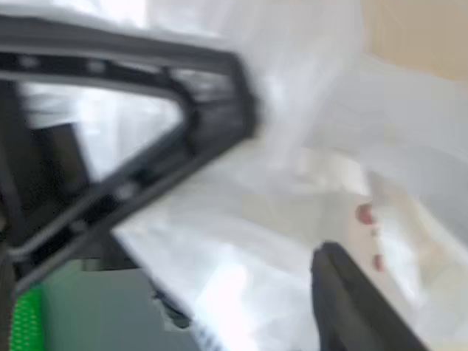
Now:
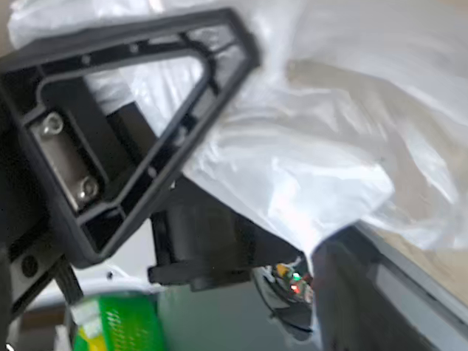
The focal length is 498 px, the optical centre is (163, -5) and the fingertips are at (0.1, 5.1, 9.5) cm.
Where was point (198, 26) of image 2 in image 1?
[189, 66]
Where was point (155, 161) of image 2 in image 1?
[88, 213]
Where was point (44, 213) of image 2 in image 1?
out of view
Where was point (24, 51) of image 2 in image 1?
out of view
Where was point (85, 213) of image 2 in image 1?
out of view
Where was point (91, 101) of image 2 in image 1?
[18, 108]
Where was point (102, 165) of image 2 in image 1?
[18, 197]
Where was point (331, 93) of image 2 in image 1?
[328, 192]
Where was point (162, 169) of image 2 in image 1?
[93, 224]
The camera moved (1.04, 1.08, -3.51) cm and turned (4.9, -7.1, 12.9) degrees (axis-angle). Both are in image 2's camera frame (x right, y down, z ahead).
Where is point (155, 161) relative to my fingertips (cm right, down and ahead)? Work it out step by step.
In image 1: (88, 213)
Lens distortion: small
Corrected for the turn = (88, 213) rotated by (-4.9, 7.1, -12.9) degrees = (205, 269)
Disparity in y = 269 − 161 = 108 px
Pixels from centre = 269 − (-5) = 274 px
Depth = (focal length × move down − pixels from centre × move ahead) / disparity = (498 × 1.08 − 274 × (-3.51)) / 108 = (537.84 − (-961.74)) / 108 = 1499.58 / 108 = 13.9 cm
Right of the camera ≈ -0.2 cm
Down from the camera ≈ 4.3 cm
From the fingertips = (right, down, depth) − fingertips = (-0.2, 4.3, 13.9) − (0.1, 5.1, 9.5) = (-0.3, -0.8, 4.4) cm
If I closed now, would that point be between the fingertips? no
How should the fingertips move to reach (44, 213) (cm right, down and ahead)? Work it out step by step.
In image 1: out of view, so can't triangulate
Depth ≈ 16.0 cm
Right of the camera ≈ -3.8 cm
Down from the camera ≈ 6.5 cm
From the fingertips = (right, down, depth) − fingertips = (-3.8, 6.5, 16.0) − (0.1, 5.1, 9.5) = (-3.9, 1.4, 6.5) cm
If I closed now, would that point be between the fingertips? no
